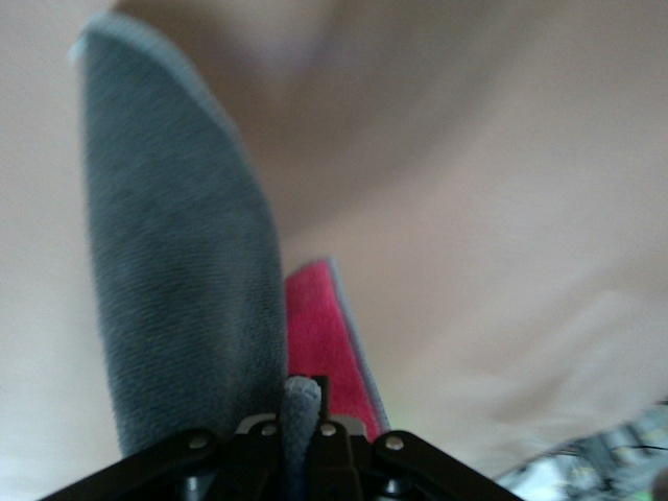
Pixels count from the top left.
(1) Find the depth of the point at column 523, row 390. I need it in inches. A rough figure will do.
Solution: Approximately 21 inches.
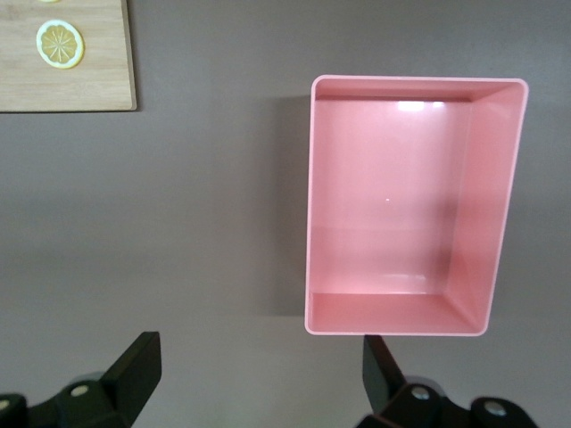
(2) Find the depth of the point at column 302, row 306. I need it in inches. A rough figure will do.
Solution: Approximately 22 inches.
